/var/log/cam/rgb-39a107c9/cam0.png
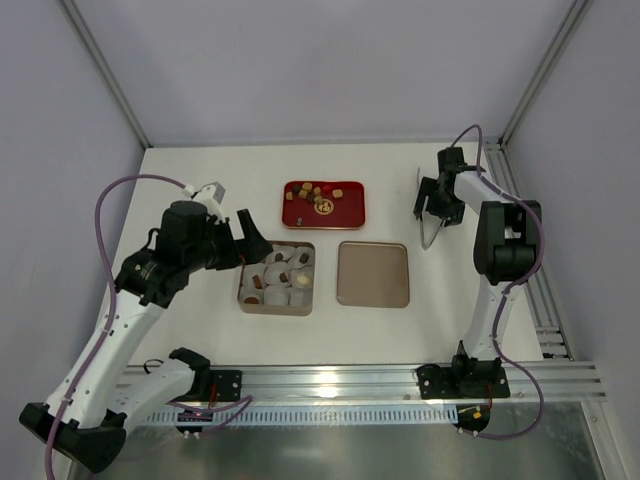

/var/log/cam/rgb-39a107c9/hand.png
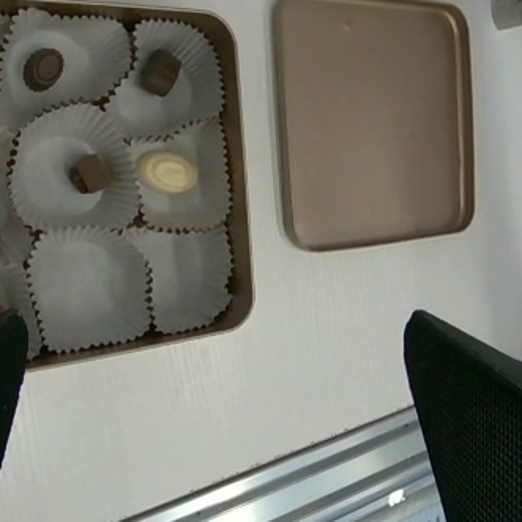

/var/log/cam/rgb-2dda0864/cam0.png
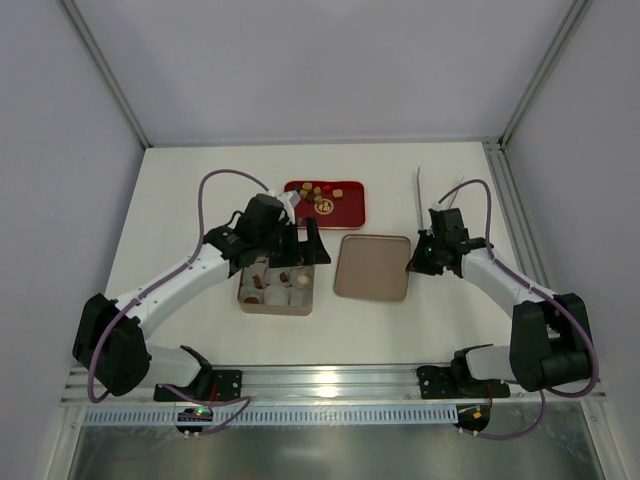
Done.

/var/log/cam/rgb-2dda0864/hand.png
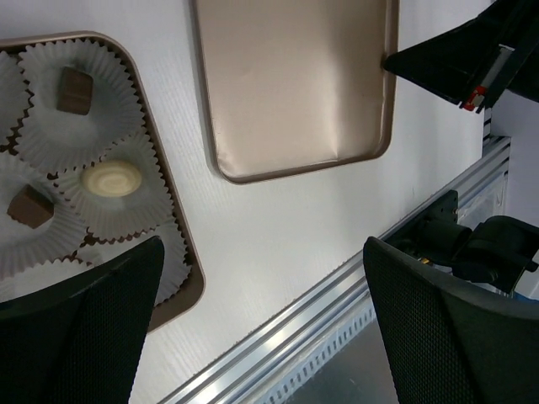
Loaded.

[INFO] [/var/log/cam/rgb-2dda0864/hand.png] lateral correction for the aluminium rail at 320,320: right
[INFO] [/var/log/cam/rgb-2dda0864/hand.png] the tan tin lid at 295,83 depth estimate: 12 inches
